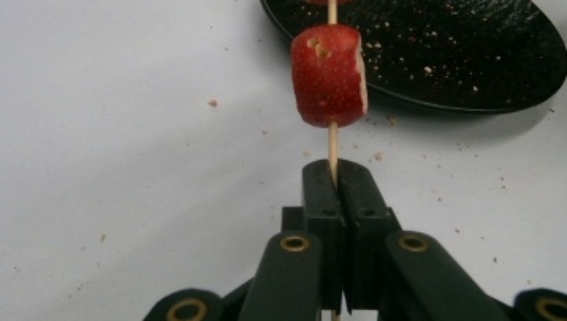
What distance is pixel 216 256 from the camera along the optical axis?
0.133 m

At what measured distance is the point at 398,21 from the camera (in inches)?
9.44

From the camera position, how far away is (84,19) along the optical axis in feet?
0.696

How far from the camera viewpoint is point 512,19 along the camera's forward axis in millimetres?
248

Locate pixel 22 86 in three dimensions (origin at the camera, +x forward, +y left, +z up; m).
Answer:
(0.175, 0.129, 0.037)

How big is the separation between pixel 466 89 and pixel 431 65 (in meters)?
0.028

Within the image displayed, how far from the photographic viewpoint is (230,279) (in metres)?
0.129

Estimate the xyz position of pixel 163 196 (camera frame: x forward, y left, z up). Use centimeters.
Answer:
(14.7, 5.0, -1.5)

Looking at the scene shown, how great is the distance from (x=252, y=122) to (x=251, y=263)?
0.074 metres

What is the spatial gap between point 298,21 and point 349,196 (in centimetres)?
15.6

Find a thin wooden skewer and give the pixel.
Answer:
(333, 141)

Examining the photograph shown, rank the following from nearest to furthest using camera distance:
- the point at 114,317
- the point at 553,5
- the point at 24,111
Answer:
the point at 114,317
the point at 24,111
the point at 553,5

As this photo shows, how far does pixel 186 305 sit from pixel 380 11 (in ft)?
0.797

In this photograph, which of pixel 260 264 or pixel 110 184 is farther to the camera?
pixel 110 184

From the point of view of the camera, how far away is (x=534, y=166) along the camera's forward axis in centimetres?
18.2

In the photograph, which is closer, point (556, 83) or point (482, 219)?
point (482, 219)

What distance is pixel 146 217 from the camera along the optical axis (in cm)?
14.0

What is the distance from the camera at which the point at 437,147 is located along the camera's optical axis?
0.183 meters
